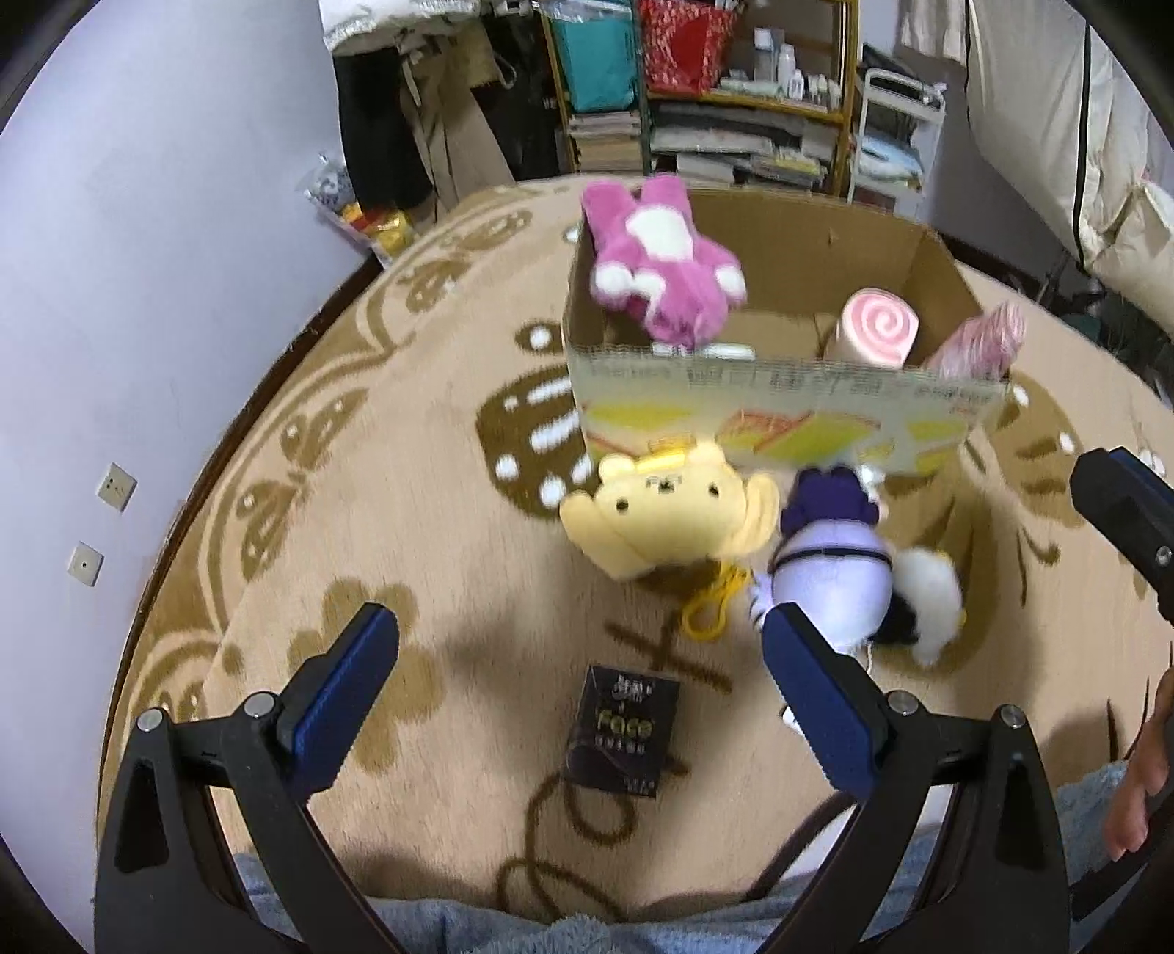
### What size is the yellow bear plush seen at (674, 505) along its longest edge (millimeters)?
116

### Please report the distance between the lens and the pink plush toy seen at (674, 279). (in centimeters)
19.9

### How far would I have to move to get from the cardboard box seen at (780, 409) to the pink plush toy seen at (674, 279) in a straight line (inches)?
3.2

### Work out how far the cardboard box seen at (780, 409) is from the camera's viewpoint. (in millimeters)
204

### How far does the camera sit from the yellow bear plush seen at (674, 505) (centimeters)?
22.1

